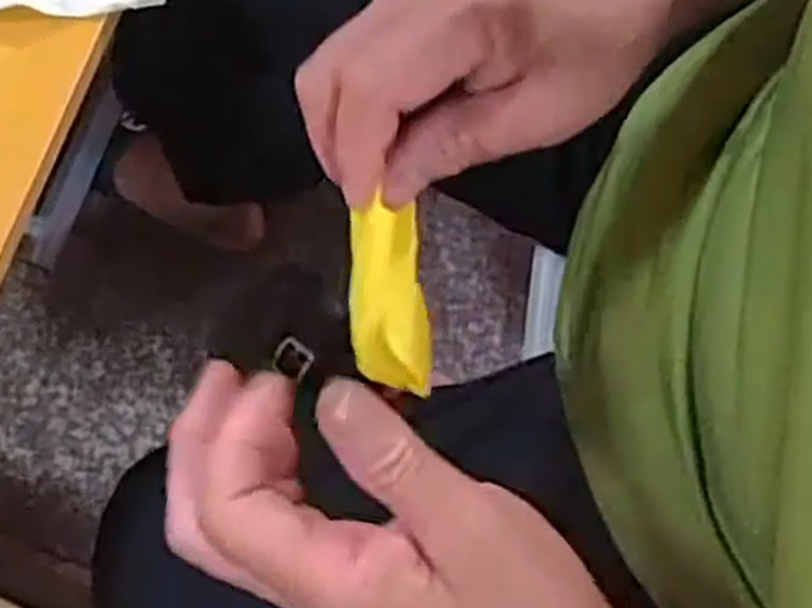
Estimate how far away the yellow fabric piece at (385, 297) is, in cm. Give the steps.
Edge pixels: (380, 197), (391, 391)
Actual size ≈ 6.1 cm
Apparent size = sqrt((391 - 380)^2 + (391 - 197)^2) = 194 px
Focal length ≈ 1010 px
Depth = focal length * actual size / apparent size = 1010 * 6.1 / 194 = 31.8 cm
